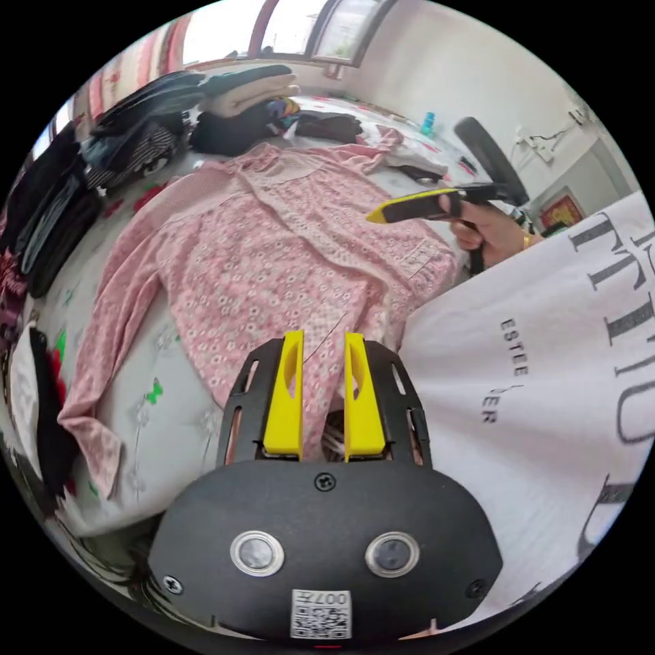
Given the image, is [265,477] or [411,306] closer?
[265,477]

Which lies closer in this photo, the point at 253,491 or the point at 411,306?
the point at 253,491

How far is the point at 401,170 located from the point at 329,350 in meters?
0.631

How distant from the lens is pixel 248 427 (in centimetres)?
6.4

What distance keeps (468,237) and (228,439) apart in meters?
0.255

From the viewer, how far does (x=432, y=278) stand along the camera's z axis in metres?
0.279

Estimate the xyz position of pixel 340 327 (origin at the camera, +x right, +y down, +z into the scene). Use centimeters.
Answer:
(1.0, -0.6, 21.6)

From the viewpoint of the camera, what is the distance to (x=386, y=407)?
74mm

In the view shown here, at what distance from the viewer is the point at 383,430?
6.6 centimetres

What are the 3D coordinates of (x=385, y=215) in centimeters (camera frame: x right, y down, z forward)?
(5.3, -11.5, 16.4)

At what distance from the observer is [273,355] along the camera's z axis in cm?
9.5

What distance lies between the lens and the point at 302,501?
0.041 meters

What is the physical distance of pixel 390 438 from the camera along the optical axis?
63 millimetres

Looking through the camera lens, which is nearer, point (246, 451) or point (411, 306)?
point (246, 451)

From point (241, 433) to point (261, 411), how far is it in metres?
0.012

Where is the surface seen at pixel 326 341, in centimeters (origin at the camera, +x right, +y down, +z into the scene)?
(-0.6, 1.0, 20.8)

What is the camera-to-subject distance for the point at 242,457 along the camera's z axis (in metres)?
0.055

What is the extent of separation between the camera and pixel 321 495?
42 millimetres

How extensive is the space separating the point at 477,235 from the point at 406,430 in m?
0.209

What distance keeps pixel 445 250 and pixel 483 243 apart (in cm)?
16.7
